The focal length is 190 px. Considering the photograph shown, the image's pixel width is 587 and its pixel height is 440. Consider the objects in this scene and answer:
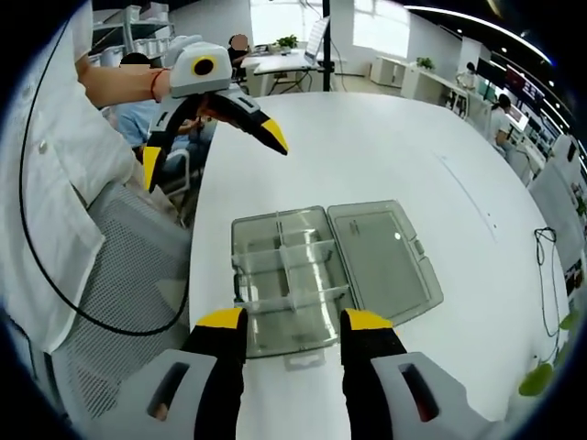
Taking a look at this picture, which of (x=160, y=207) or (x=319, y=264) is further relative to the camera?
(x=160, y=207)

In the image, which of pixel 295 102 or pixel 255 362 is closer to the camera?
pixel 255 362

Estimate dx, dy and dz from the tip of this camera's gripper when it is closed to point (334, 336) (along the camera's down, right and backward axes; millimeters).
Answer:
(64, 41, -63)

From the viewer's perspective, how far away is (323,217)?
0.240 m

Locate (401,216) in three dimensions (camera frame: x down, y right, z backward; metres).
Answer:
(-0.011, 0.152, -0.245)

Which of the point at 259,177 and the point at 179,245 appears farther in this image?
the point at 259,177

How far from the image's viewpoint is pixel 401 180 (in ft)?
1.086

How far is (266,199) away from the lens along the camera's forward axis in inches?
12.22

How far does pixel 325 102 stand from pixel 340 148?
30.9 centimetres

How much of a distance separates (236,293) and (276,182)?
0.209 meters

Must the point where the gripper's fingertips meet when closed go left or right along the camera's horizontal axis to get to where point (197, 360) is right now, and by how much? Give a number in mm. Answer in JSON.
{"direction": "left", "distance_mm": 41}

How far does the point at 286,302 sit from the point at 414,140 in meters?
0.519

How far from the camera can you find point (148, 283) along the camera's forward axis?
0.182m

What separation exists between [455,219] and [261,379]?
0.401 metres

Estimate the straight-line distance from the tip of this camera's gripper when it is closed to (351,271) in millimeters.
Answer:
99

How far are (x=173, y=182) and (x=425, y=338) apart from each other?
112.7 cm

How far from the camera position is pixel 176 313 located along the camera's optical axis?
0.660ft

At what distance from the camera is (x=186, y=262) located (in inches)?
10.17

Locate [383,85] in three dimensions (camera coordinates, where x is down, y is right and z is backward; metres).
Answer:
(-3.302, 2.133, -3.371)

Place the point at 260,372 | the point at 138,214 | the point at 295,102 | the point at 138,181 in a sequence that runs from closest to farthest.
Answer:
the point at 260,372, the point at 138,214, the point at 138,181, the point at 295,102

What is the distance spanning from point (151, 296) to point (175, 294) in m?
0.039

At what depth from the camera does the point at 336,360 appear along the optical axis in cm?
17.3

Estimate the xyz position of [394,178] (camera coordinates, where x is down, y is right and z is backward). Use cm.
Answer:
(-9.0, 19.6, -33.4)

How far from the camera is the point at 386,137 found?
428 mm

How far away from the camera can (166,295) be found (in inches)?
7.92

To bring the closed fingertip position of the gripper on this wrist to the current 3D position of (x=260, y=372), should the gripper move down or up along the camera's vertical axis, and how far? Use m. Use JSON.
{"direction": "down", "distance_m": 0.103}

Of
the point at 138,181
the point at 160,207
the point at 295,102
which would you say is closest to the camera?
the point at 138,181
